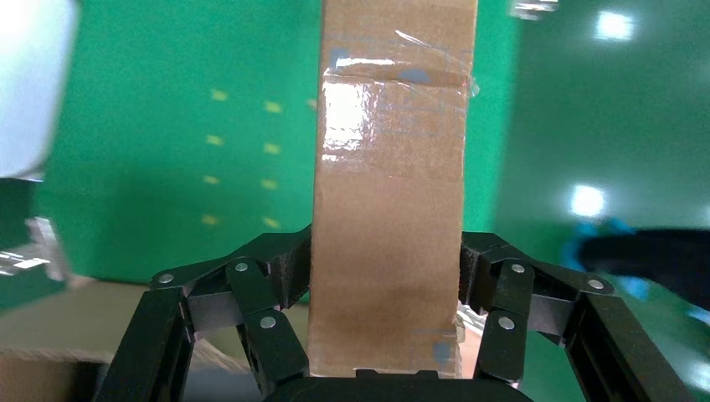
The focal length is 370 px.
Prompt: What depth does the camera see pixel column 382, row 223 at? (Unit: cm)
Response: ~12 centimeters

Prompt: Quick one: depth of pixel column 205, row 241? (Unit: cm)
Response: ~47 centimeters

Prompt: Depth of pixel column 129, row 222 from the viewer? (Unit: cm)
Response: ~45 centimeters

